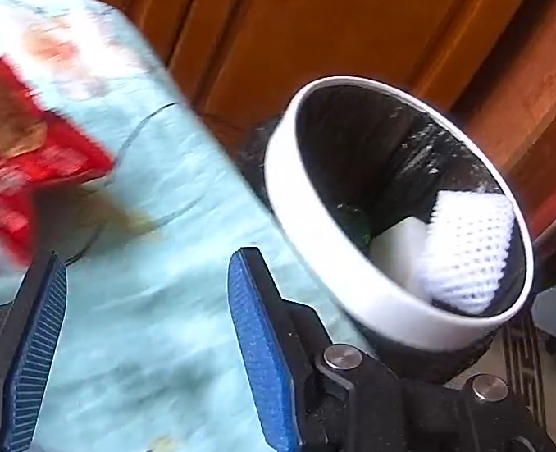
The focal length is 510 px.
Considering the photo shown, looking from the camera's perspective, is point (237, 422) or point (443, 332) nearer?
point (237, 422)

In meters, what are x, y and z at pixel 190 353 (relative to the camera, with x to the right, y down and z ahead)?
(-0.032, 0.051, 0.197)

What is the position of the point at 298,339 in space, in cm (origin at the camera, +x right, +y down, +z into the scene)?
(0.4, 2.1, 9.3)

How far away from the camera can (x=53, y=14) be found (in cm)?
28.5

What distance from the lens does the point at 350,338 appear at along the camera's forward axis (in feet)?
0.773

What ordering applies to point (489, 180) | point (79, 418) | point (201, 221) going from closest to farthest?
1. point (79, 418)
2. point (201, 221)
3. point (489, 180)

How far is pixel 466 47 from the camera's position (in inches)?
27.92

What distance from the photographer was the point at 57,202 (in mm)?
209

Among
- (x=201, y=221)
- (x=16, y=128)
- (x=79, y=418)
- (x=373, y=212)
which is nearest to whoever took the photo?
(x=79, y=418)

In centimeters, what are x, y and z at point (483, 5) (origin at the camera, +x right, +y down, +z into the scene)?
(31.6, -29.6, 65.7)

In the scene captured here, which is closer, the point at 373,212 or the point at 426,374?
the point at 426,374

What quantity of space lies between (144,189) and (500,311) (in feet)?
0.730

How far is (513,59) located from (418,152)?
541 millimetres

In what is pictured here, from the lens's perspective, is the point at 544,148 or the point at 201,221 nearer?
the point at 201,221

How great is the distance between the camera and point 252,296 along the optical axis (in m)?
0.107

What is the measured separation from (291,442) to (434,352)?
0.654ft

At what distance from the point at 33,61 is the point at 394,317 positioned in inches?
9.24

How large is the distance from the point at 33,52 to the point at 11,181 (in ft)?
0.413

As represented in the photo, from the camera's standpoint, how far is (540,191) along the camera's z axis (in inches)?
27.07

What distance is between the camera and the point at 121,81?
27.5cm

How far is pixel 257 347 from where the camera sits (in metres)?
0.099

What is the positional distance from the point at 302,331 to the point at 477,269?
23.7 cm

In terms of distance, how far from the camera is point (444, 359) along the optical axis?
0.863 ft
